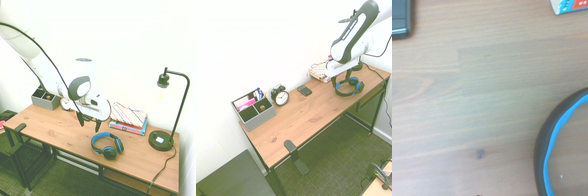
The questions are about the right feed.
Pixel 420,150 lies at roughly 24.1 centimetres from the camera.
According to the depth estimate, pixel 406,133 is 24.4 centimetres from the camera.
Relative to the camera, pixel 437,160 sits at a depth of 23.9 centimetres.
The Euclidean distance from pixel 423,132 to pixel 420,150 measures 1.7 centimetres.
